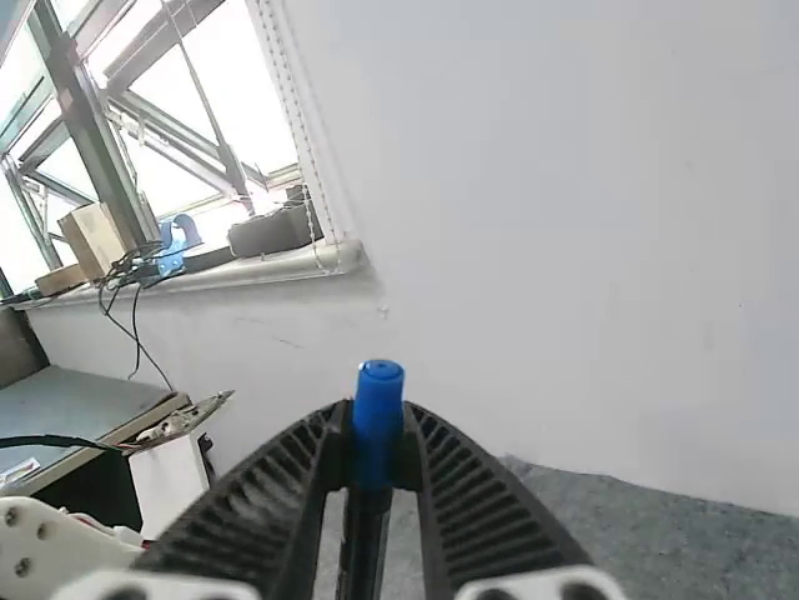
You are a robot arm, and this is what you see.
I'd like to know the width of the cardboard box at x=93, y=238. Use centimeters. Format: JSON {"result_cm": 12.9}
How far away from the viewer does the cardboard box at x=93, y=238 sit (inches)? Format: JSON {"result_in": 55.8}
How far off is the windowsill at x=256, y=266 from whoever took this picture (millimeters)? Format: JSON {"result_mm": 875}
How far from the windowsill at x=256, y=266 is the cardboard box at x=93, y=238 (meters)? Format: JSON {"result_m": 0.785}
